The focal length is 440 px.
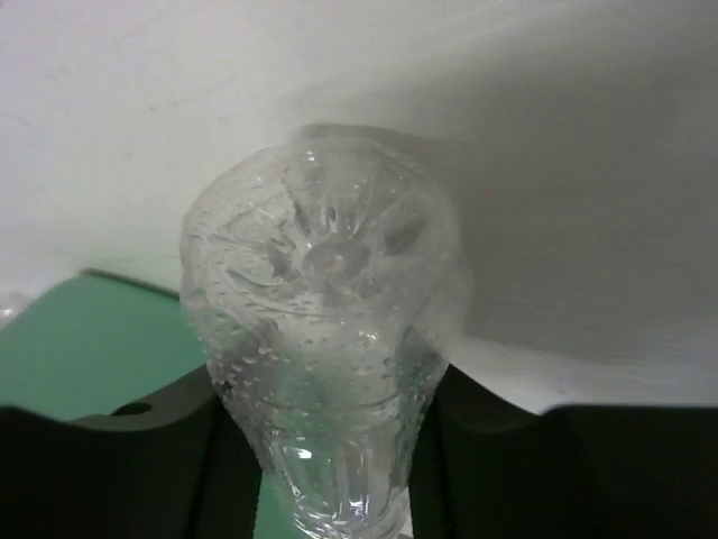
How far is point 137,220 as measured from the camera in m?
0.181

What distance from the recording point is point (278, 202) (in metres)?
0.108

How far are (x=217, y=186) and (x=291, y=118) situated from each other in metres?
0.038

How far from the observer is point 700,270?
91 millimetres

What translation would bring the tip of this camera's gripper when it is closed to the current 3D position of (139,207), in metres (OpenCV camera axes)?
(-0.080, -0.044, 0.023)

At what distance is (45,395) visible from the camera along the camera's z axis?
0.191 metres

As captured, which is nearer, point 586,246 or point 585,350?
point 586,246

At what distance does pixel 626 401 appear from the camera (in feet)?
0.440

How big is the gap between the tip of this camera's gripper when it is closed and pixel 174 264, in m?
0.093

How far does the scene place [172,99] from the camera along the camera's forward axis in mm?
120

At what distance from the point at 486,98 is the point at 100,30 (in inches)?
3.94

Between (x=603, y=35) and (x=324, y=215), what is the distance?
63 millimetres

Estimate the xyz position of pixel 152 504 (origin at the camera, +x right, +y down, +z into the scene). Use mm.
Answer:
(-27, 30, 57)

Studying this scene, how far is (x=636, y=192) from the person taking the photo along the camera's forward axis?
0.278 ft

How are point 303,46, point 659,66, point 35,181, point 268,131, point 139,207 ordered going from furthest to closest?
point 35,181 > point 139,207 > point 268,131 > point 303,46 > point 659,66

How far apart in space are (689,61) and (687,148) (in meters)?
0.015

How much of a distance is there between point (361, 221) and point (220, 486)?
0.202 feet

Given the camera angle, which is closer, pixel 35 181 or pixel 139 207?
pixel 139 207

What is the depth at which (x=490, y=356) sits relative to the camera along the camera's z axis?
146 mm

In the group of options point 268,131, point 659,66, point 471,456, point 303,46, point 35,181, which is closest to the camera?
point 471,456

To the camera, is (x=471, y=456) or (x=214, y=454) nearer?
(x=471, y=456)

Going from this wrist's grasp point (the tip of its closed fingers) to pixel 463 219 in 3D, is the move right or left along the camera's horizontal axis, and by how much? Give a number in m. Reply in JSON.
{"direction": "right", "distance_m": 0.032}

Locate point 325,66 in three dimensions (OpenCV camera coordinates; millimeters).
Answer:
(-7, -44, 93)

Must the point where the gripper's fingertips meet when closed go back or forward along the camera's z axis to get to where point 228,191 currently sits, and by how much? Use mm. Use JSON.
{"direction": "back", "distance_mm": 26}

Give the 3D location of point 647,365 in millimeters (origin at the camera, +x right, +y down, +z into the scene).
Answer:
(79, 24, 118)

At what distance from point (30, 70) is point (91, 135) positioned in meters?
0.023

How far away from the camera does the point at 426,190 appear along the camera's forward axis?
0.104 m
